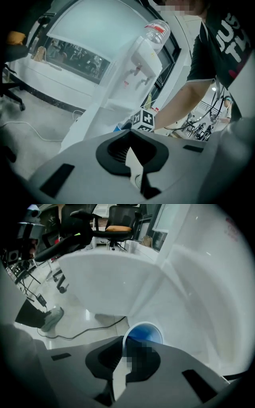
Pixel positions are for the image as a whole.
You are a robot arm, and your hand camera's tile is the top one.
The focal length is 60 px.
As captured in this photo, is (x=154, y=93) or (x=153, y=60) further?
(x=154, y=93)

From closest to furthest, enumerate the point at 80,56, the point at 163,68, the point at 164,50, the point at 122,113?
the point at 122,113 → the point at 80,56 → the point at 164,50 → the point at 163,68

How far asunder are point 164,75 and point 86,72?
170.2cm

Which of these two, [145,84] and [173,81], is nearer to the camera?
[145,84]

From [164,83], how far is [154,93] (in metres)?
0.35

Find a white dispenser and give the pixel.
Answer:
[137, 75]

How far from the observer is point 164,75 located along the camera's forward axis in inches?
54.13

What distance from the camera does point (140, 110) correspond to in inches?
9.14

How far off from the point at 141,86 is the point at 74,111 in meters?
0.71

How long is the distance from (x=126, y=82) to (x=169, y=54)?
1.62 meters

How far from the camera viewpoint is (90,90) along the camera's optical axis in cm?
57.4

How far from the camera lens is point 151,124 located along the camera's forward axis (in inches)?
8.22

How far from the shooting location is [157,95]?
1.43m

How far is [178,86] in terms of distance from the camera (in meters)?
1.09

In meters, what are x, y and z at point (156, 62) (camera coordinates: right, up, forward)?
(0.200, 0.265, 0.348)

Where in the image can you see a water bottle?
(155, 31)

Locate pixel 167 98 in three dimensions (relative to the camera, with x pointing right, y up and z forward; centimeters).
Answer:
(90.6, 7.9, 123.4)

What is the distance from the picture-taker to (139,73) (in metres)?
0.36

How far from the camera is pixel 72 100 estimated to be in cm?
48.8
